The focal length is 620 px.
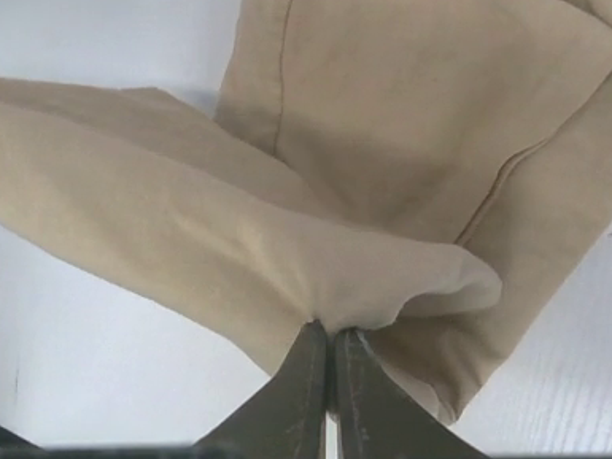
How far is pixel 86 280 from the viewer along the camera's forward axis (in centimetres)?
47.6

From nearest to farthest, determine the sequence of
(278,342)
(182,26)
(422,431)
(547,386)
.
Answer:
1. (422,431)
2. (278,342)
3. (547,386)
4. (182,26)

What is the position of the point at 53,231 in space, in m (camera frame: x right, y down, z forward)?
(-0.081, 0.001, 0.202)

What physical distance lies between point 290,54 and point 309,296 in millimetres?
255

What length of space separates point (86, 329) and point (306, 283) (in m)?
0.374

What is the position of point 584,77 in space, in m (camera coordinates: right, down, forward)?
(0.139, -0.076, 0.302)

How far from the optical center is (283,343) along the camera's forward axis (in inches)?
6.18

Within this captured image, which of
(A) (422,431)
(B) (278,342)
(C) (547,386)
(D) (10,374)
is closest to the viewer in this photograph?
(A) (422,431)

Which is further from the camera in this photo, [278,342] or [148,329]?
[148,329]

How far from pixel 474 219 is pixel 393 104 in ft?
0.263

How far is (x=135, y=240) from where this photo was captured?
18.7 centimetres

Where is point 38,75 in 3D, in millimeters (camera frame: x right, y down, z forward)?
(-210, -121, 502)

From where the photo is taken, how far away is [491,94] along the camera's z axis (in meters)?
0.324

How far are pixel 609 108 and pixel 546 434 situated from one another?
170 millimetres

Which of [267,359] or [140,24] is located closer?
[267,359]

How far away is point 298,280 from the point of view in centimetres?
15.3

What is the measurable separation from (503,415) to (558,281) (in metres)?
0.080

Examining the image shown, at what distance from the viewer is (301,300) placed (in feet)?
0.493

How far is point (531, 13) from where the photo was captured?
31.3cm

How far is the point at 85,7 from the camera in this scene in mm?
475

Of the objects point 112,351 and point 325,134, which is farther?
point 112,351

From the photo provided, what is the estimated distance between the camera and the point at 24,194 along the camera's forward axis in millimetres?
205

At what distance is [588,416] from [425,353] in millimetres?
89
